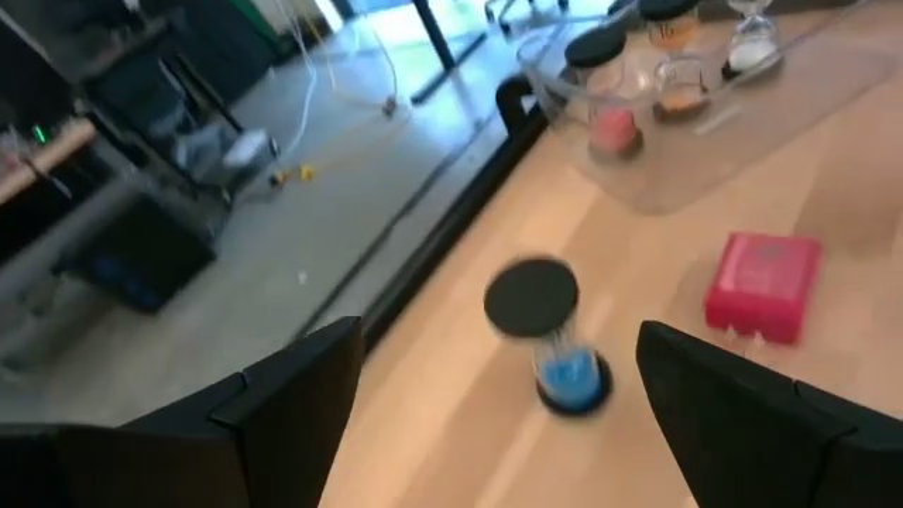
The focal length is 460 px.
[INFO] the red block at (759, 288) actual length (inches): 2.4
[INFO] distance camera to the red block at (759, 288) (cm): 24.6
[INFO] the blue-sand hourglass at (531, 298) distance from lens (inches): 8.5
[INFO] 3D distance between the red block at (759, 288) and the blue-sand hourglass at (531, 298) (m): 0.133
